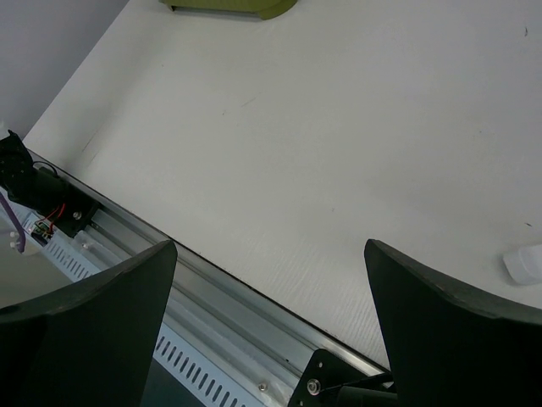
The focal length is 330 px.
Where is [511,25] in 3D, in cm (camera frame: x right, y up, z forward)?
(29.2, 22.1, 39.9)

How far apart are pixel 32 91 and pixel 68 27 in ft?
0.55

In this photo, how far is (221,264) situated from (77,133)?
1.473 feet

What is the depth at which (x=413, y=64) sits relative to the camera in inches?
16.84

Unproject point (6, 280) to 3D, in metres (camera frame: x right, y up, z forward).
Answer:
(-0.446, -0.122, 0.550)

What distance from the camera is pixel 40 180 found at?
51.3 cm

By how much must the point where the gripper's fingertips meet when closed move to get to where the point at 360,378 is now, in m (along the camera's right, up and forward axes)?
(0.058, -0.091, 0.060)

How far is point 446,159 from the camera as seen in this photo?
1.197 feet

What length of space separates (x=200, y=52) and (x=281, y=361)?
530 millimetres

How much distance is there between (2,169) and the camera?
1.513ft

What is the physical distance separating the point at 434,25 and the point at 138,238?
505 mm

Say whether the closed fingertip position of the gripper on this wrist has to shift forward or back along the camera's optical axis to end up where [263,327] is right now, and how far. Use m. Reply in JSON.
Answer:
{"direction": "forward", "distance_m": 0.214}

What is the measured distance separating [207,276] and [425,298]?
1.142 feet

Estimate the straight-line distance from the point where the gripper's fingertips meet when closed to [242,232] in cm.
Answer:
27.5

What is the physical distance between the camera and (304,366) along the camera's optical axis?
1.094 ft

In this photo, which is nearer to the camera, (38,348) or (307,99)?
(38,348)

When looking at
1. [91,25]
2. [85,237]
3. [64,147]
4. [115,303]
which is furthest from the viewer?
[91,25]

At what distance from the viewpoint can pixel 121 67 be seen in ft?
2.23

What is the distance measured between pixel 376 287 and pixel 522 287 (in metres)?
0.25

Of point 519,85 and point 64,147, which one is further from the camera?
point 64,147

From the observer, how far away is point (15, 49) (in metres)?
0.70

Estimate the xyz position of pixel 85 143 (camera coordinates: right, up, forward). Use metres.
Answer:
(-0.352, 0.121, 0.620)

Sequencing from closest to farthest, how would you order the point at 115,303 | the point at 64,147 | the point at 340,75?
the point at 115,303 → the point at 340,75 → the point at 64,147

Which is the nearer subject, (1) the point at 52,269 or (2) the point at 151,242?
(2) the point at 151,242

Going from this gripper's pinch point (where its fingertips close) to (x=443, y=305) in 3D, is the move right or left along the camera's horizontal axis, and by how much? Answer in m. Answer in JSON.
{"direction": "right", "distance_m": 0.045}

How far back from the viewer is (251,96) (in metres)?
0.51

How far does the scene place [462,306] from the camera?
77mm
